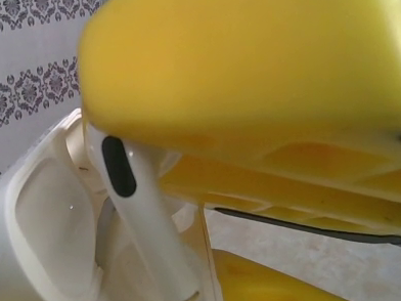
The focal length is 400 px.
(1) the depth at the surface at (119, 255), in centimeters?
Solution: The camera is 7.1 cm from the surface at (119, 255).
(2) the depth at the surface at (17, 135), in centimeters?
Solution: The camera is 59.2 cm from the surface at (17, 135).
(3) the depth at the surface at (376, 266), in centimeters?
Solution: The camera is 51.1 cm from the surface at (376, 266).
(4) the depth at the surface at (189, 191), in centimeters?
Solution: The camera is 7.3 cm from the surface at (189, 191).
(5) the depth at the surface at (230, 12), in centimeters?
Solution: The camera is 4.0 cm from the surface at (230, 12).
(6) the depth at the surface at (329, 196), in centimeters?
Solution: The camera is 7.3 cm from the surface at (329, 196).
